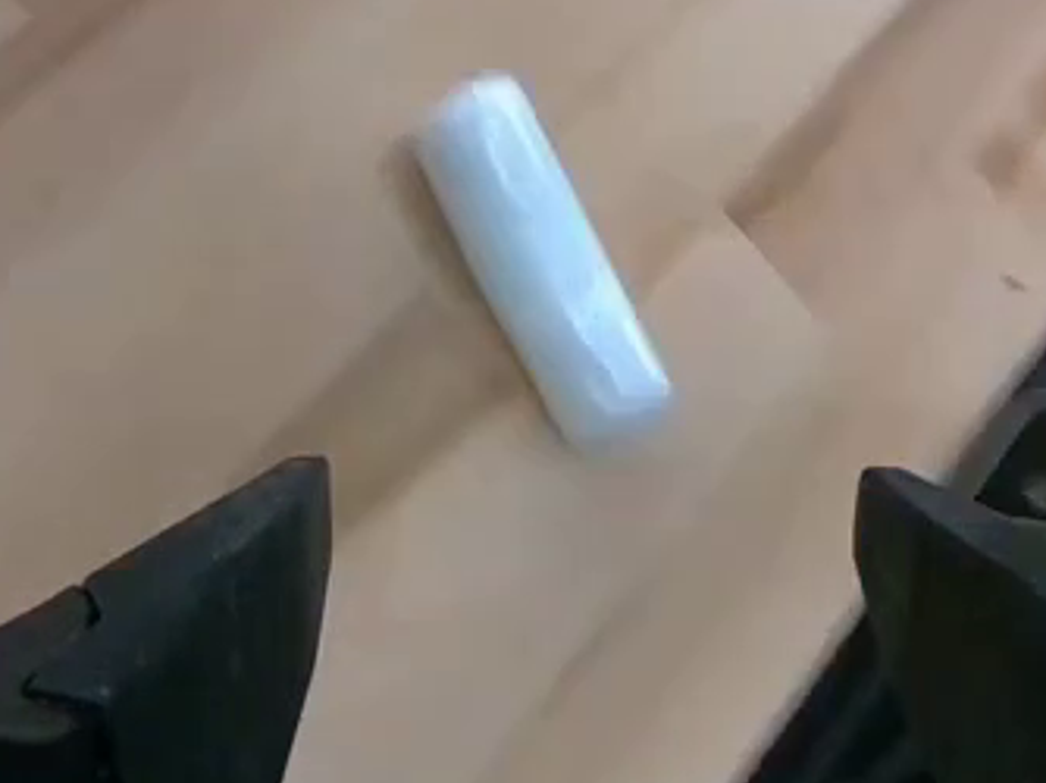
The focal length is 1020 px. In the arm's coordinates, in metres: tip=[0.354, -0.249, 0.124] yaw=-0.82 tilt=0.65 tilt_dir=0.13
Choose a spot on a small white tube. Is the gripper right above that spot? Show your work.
Small white tube: pixel (499, 180)
Where the gripper would land: (347, 517)
Error right in the picture ≈ 0.025 m
Error up in the picture ≈ 0.070 m
Picture right, in the arm's axes = (cos(yaw), sin(yaw)) = (cos(-0.82), sin(-0.82)) = (0.682, -0.731)
Picture up, in the arm's axes = (-sin(yaw), cos(yaw)) = (0.731, 0.682)
Move = error right * picture right + error up * picture up = 0.025 * (0.682, -0.731) + 0.070 * (0.731, 0.682) = (0.068, 0.029) m
Target = tip + move = (0.354, -0.249) + (0.068, 0.029) = (0.422, -0.220) m
Distance to move = sqrt(0.068^2 + 0.029^2) = 0.074 m
Lined up (within 0.02 m)? 0.074 >= 0.02, so no
